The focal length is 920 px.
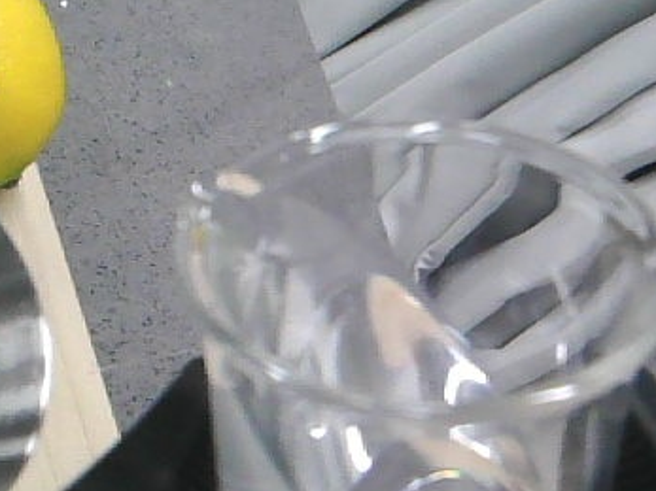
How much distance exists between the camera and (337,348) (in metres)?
0.17

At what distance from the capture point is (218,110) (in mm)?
566

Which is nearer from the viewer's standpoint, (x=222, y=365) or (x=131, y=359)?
(x=222, y=365)

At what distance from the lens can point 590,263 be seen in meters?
0.18

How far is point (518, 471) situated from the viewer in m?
0.12

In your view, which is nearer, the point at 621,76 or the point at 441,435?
the point at 441,435

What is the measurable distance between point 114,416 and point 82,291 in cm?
5.5

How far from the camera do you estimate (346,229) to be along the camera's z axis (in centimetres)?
19.5

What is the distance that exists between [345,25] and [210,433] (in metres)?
0.63

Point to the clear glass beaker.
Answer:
[424,365]

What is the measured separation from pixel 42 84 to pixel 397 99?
370 millimetres

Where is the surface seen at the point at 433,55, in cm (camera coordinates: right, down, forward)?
(7.6, -13.7, 65.7)

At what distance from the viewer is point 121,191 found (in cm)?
46.6

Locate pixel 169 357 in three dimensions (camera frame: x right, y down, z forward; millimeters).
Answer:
(-73, 52, 448)

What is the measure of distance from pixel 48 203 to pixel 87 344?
0.06m

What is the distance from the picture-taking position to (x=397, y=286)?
0.18 m

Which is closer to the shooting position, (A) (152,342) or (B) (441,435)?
(B) (441,435)

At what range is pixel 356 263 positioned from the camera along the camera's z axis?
186 millimetres
